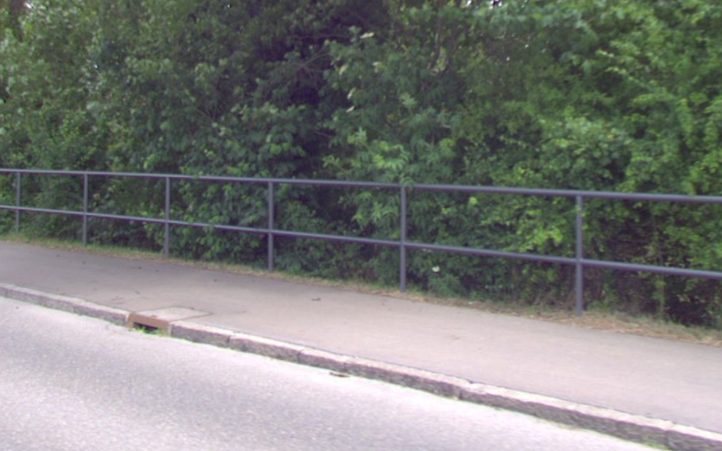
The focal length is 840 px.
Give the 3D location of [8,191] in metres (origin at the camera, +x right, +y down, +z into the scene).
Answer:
(-6.44, -0.59, 15.05)

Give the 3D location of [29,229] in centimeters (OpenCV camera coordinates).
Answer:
(-567, 7, 1417)

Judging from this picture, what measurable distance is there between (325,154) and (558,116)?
3.89 meters

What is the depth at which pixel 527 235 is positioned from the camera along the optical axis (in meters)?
8.52

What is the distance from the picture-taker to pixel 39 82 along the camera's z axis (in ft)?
45.6

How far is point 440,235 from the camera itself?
30.4ft

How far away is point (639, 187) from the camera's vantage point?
25.0 ft

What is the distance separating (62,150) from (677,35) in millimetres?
9934

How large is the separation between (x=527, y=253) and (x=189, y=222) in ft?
16.7

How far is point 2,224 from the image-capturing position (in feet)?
48.6

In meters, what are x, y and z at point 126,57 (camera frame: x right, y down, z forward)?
(-3.51, -2.44, 12.24)

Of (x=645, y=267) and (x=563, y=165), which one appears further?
(x=563, y=165)

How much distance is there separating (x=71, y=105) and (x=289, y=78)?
6150mm

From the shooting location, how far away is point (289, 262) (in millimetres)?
10409

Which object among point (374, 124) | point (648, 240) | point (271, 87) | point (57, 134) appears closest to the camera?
point (648, 240)

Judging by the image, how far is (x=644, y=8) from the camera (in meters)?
7.87

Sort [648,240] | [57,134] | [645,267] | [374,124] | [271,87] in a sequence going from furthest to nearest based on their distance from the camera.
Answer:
[57,134] → [271,87] → [374,124] → [648,240] → [645,267]

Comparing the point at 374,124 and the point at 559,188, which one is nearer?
the point at 559,188

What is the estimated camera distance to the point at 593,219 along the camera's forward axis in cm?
799

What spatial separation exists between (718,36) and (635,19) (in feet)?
2.52

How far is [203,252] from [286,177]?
1.71m

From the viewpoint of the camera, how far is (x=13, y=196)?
15.1m

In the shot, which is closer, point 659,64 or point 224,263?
point 659,64
